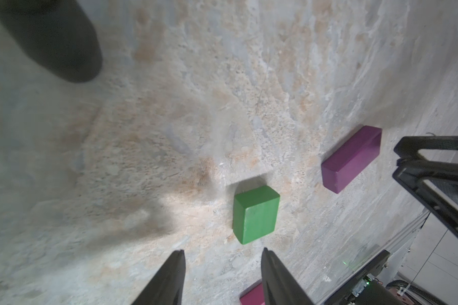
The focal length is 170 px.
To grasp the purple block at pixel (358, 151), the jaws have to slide right.
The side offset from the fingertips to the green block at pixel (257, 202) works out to 2.1 centimeters right.
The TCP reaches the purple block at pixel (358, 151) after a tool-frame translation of 11.4 centimeters right, 2.9 centimeters up and 6.9 centimeters forward.
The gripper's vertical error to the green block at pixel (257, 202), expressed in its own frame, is 1.6 centimeters up.
